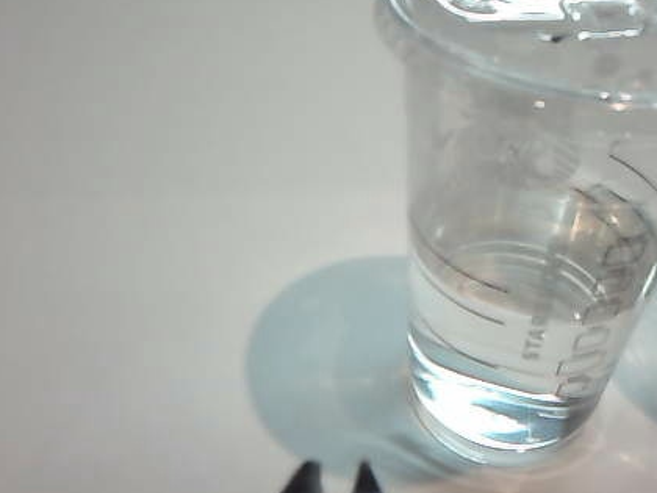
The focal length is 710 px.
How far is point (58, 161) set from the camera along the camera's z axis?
357mm

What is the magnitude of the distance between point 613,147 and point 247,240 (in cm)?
20.1

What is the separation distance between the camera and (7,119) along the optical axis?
15.15 inches

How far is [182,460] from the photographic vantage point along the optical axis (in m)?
0.236

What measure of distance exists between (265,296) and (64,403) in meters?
0.078

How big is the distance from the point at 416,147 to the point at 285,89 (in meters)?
0.252

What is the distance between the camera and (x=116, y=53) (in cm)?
44.0

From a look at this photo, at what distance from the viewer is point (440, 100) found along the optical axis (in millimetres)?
147

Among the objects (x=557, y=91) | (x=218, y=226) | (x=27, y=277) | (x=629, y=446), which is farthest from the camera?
(x=218, y=226)

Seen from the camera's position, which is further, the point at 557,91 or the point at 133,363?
the point at 133,363

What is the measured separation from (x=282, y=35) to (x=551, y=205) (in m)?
0.346

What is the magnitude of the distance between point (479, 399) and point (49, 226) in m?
0.205

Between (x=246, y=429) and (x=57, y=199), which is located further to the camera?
(x=57, y=199)

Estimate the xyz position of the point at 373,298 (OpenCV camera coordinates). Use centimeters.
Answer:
(1.8, 2.1, 28.6)

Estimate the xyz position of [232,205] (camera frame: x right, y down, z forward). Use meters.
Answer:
(-0.044, -0.019, 0.331)

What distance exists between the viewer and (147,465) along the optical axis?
23.6 centimetres

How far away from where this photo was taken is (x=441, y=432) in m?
0.234

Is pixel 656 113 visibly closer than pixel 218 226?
Yes

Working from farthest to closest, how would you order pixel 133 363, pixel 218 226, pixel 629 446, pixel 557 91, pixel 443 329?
pixel 218 226 > pixel 133 363 > pixel 629 446 > pixel 443 329 > pixel 557 91

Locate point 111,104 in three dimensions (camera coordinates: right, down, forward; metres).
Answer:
(-0.116, -0.077, 0.397)

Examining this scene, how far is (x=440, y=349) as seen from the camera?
208 mm

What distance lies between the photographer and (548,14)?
0.152m

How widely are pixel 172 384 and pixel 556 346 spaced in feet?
0.449
